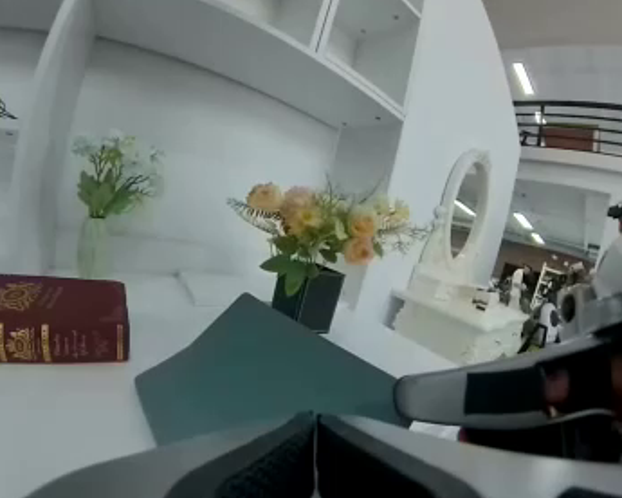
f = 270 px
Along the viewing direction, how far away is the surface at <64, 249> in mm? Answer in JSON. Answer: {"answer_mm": 465}
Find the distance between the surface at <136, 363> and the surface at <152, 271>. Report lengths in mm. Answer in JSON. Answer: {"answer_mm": 395}
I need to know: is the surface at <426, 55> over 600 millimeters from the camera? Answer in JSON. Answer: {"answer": true}
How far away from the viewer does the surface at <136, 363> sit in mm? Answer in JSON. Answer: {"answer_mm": 259}
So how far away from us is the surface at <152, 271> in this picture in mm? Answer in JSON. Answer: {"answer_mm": 601}
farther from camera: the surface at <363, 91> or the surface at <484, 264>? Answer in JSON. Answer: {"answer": "surface at <484, 264>"}
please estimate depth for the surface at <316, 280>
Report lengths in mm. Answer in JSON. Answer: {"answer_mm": 449}
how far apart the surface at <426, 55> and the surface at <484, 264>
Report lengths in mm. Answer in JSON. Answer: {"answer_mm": 1541}
